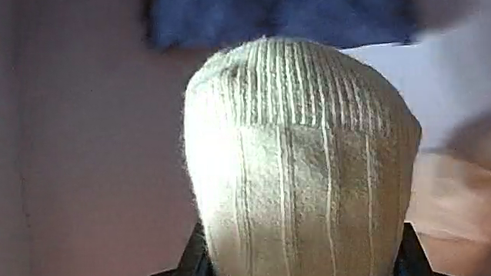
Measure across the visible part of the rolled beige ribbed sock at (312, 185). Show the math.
True size ≈ 4.7 cm
Edges: (196, 202), (413, 171)
Size in pixels = √((413 − 196)² + (202 − 171)²) = 219 px
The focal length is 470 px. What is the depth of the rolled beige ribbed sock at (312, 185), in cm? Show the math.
Distance from the camera = focal length × true size / size in pixels = 470 × 4.7 / 219 = 10.1 cm
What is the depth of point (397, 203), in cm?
9.7
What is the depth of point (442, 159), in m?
0.250
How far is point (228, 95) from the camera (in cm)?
9.7
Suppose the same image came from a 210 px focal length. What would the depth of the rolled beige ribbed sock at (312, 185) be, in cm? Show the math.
Distance from the camera = focal length × true size / size in pixels = 210 × 4.7 / 219 = 4.5 cm
